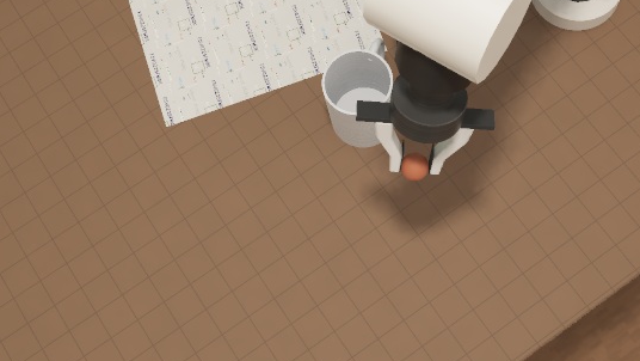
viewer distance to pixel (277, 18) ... 1.26m
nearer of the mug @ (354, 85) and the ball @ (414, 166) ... the ball
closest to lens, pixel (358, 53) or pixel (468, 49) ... pixel (468, 49)
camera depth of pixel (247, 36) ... 1.25m
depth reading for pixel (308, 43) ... 1.24m
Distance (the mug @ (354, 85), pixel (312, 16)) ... 0.12m
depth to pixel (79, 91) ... 1.26m
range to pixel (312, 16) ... 1.25m
